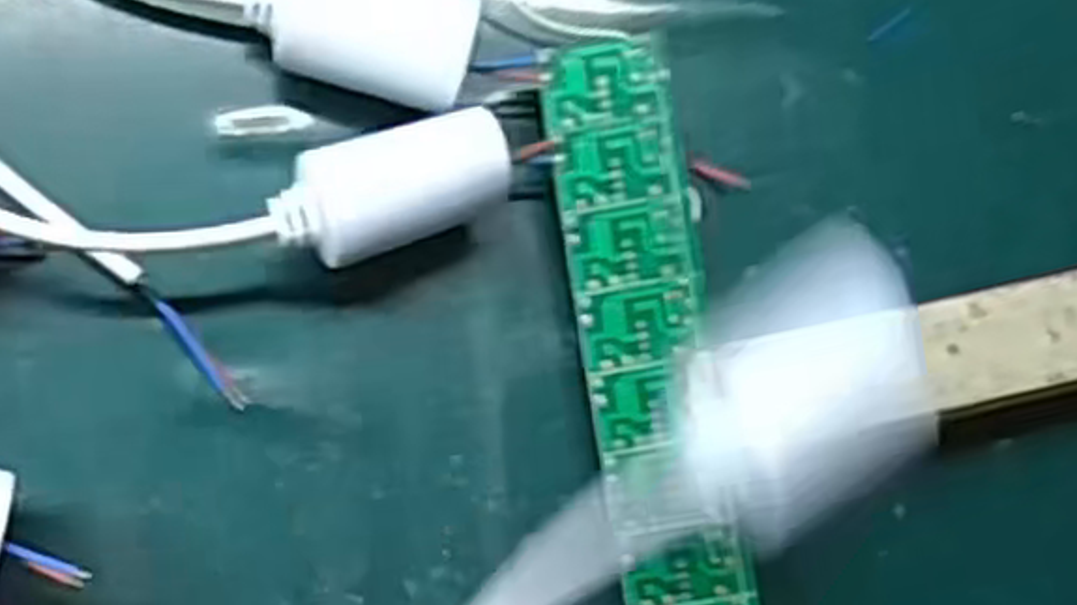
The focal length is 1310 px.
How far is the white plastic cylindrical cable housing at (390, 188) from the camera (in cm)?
29.4
